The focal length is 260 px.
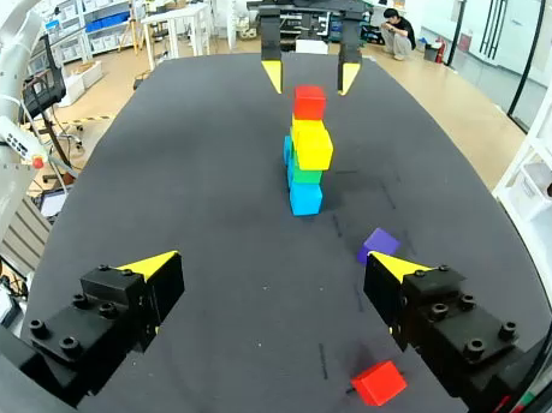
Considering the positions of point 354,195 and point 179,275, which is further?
point 354,195

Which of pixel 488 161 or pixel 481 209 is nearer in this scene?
pixel 481 209

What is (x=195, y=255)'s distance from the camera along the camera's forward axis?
0.846 feet

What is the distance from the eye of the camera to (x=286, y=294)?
0.772 ft

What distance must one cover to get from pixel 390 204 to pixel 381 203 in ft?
0.040

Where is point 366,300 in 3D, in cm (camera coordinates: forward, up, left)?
(23.0, -9.7, -8.7)

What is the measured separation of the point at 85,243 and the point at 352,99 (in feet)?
1.783

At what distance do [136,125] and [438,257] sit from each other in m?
0.523

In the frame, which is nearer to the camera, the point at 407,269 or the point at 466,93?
the point at 407,269

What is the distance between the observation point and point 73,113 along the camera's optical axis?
186.1 centimetres

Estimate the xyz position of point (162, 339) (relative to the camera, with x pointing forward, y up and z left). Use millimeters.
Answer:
(198, -128, 104)

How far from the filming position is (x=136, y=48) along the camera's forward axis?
2.970 meters

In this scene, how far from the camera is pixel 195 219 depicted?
0.942ft

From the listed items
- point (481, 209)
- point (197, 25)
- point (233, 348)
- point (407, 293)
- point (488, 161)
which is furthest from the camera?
point (197, 25)

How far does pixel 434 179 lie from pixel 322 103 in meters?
0.228

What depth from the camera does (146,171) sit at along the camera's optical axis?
33.3 cm

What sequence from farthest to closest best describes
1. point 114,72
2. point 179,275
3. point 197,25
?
point 114,72, point 197,25, point 179,275

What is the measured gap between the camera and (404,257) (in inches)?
10.16

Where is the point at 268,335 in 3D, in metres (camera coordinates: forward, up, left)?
(0.209, -0.118, 0.007)

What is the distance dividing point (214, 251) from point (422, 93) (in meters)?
2.987

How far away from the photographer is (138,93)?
0.492 meters

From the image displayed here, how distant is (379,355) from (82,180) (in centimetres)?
44.9

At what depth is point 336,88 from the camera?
0.516 meters
